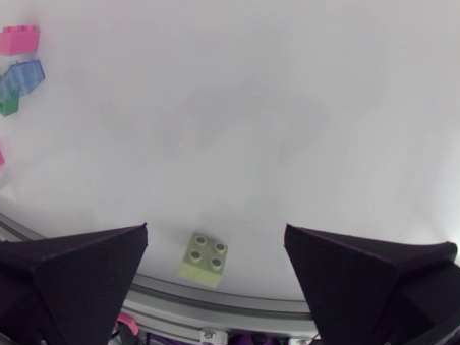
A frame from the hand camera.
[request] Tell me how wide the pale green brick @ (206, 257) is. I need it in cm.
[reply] 2.9 cm
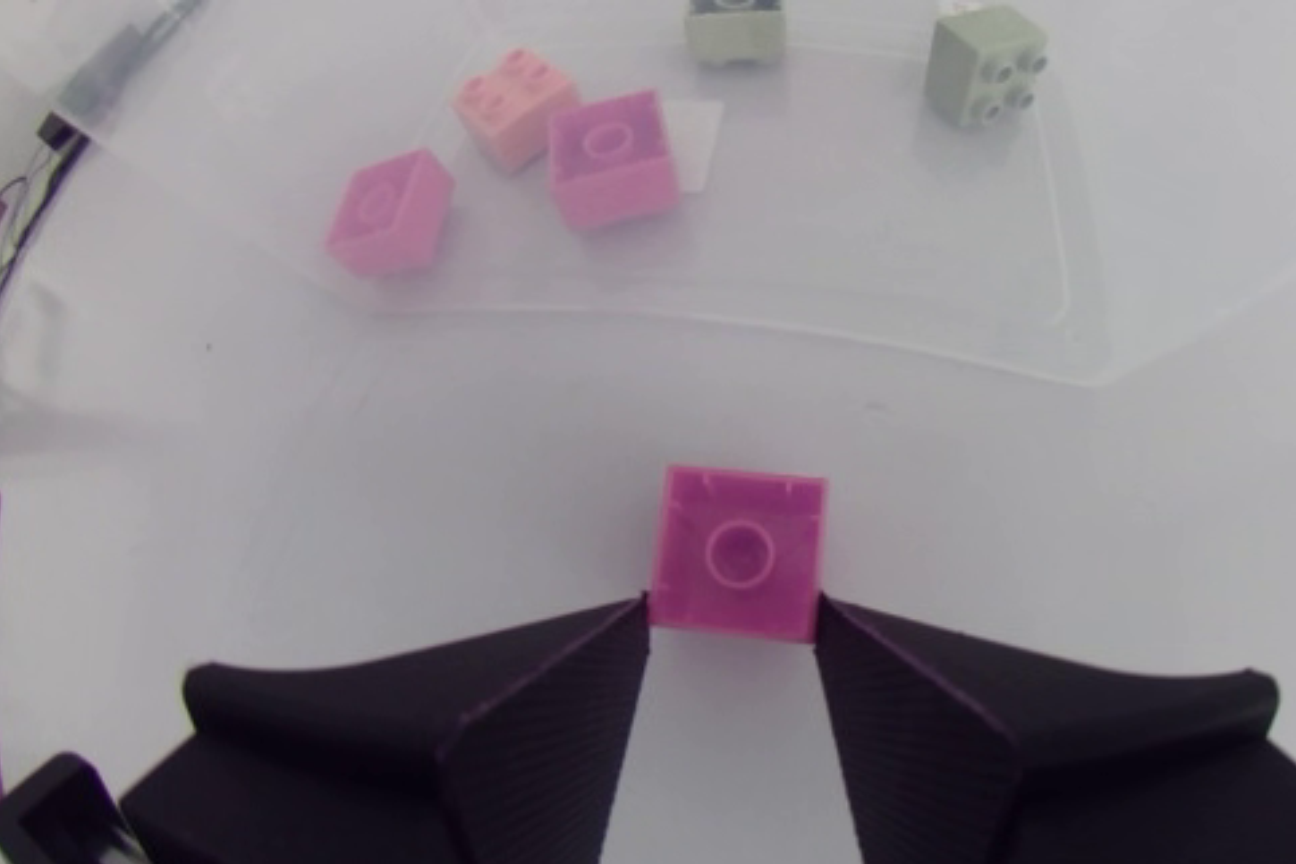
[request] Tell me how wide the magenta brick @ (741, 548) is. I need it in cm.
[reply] 3.0 cm
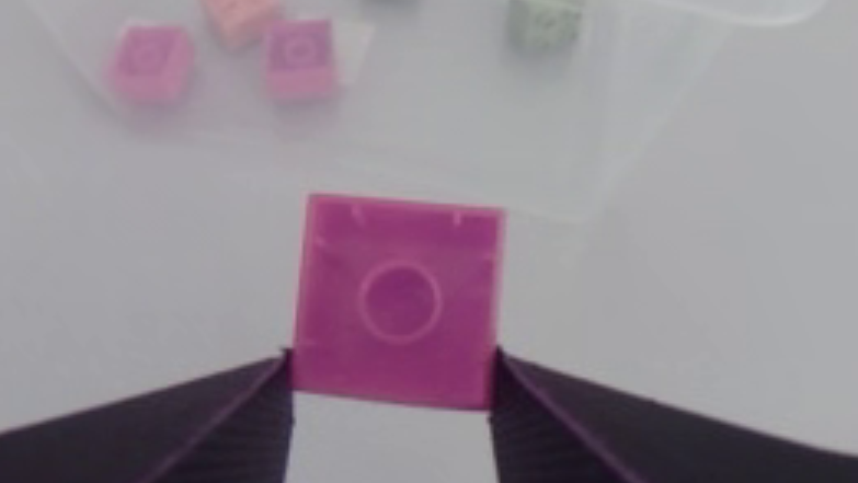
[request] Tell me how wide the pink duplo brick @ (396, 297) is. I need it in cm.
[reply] 2.9 cm
